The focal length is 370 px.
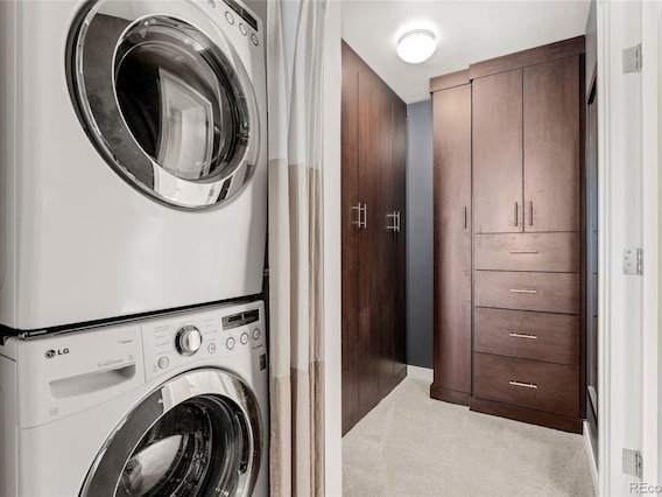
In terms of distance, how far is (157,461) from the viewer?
93cm

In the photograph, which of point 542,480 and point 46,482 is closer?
point 46,482

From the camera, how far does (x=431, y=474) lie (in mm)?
1808

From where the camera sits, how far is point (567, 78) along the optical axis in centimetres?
226

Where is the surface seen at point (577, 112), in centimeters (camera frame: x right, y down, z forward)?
(146, -81, 222)

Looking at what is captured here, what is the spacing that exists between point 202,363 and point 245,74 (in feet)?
2.67

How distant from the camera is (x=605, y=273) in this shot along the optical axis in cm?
140

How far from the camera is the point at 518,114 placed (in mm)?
2404

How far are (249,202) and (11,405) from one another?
0.68m

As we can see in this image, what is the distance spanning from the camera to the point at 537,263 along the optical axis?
234cm

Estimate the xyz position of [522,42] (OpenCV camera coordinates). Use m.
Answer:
(1.17, -1.26, 2.29)

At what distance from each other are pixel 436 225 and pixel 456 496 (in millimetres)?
1676

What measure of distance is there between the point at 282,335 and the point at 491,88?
2268 mm

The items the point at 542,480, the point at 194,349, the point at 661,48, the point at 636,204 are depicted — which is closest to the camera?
the point at 194,349

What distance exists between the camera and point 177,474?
992 mm

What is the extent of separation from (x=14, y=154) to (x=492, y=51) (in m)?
2.60

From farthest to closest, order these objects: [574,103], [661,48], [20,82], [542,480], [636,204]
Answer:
[574,103], [542,480], [636,204], [661,48], [20,82]

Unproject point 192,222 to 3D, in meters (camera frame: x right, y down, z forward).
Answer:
(-0.34, -0.06, 0.92)

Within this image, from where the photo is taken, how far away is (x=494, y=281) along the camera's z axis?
97.7 inches

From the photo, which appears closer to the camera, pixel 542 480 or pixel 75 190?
pixel 75 190

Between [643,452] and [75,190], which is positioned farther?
[643,452]

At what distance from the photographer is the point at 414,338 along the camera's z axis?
3144 millimetres

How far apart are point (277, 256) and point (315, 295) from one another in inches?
7.9
